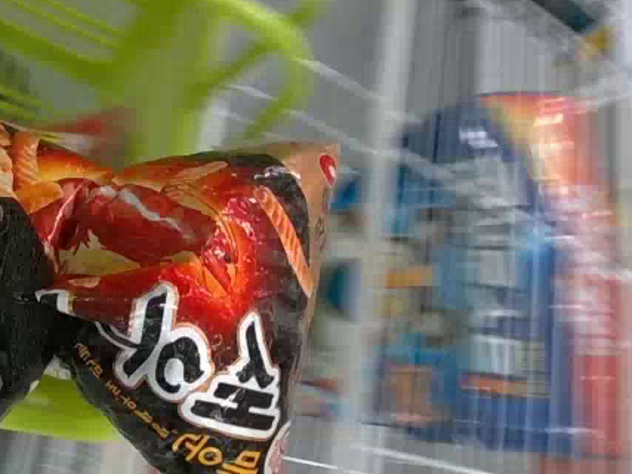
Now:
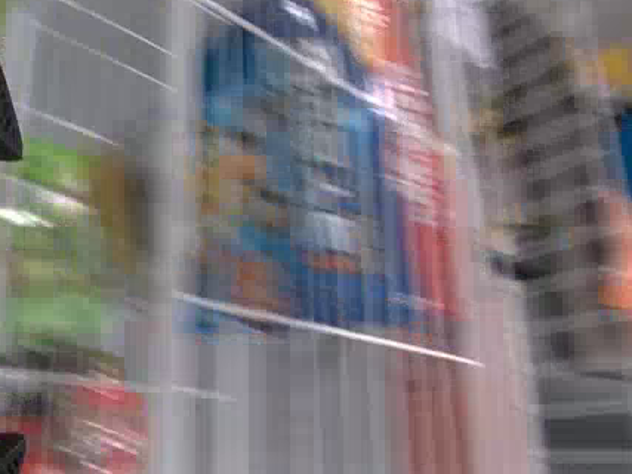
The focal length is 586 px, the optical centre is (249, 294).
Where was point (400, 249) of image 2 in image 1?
[566, 378]
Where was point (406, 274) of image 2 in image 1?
[570, 403]
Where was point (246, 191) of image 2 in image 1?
[412, 303]
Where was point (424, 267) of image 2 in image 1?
[590, 398]
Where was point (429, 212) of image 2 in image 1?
[602, 340]
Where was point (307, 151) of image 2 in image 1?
[476, 276]
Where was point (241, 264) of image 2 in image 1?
[401, 372]
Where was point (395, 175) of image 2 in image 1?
[568, 304]
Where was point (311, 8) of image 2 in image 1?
[490, 131]
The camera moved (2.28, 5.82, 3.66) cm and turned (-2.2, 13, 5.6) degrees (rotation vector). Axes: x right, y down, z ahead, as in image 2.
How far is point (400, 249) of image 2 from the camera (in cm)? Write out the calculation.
In image 1: (566, 378)
Lens distortion: small
With the camera's turn undone = (566, 378) rotated by (2.2, -13, -5.6) degrees = (415, 326)
Parallax in y = 326 - 249 = 77 px
Pixels from centre = 326 - 294 = 32 px
Depth = (focal length · move down - pixels from centre · move ahead) / parallax = (586 · 5.82 - 32 · 3.66) / 77 = (3410.52 - 117.12) / 77 = 3293.4 / 77 = 42.8 cm
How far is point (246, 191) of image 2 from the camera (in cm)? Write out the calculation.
In image 1: (412, 303)
Lens distortion: small
With the camera's turn undone = (412, 303) rotated by (2.2, -13, -5.6) degrees = (274, 271)
Parallax in y = 271 - 191 = 80 px
Pixels from centre = 271 - 294 = -23 px
Depth = (focal length · move down - pixels from centre · move ahead) / parallax = (586 · 5.82 - (-23) · 3.66) / 80 = (3410.52 - (-84.18)) / 80 = 3494.7 / 80 = 43.7 cm
